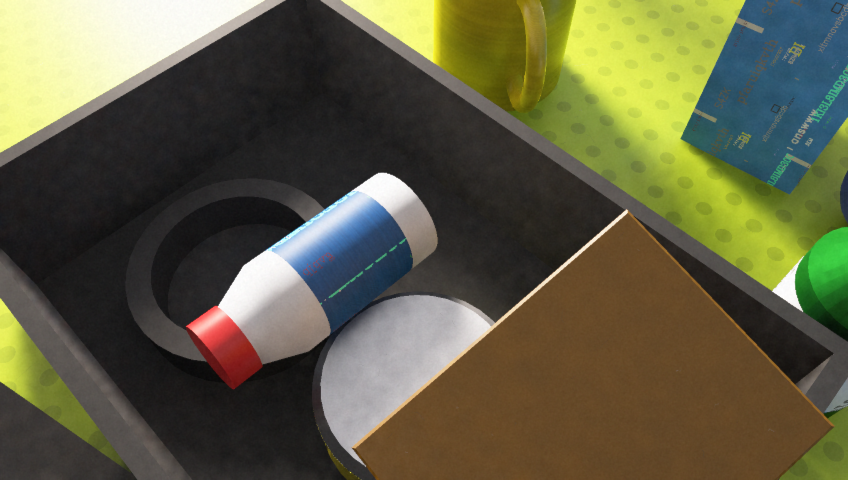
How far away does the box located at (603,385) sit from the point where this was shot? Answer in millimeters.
165

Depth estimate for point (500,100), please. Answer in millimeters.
390

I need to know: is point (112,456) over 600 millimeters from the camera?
Nope

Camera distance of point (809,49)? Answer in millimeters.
303

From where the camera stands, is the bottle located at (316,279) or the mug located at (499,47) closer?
bottle

